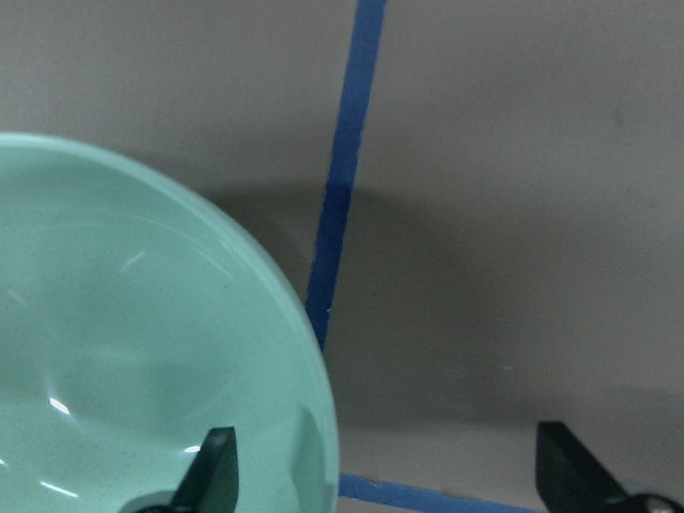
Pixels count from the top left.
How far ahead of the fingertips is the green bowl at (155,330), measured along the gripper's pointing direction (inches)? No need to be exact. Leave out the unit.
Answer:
1
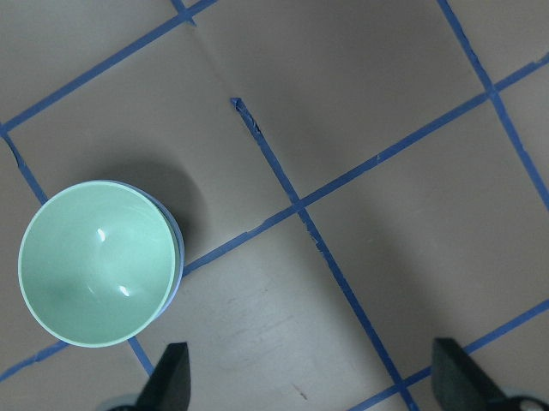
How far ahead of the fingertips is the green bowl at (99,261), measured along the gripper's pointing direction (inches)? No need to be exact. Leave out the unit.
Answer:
10
